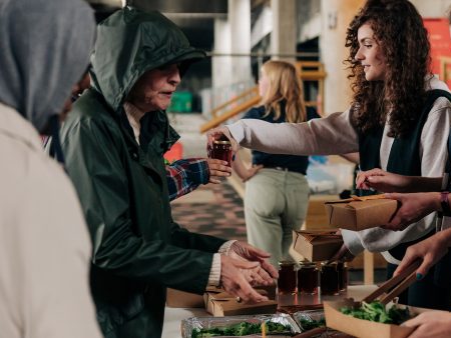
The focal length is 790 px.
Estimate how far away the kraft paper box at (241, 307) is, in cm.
269.5
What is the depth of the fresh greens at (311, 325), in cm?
252.1
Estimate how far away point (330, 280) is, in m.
3.00
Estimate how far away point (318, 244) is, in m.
2.90
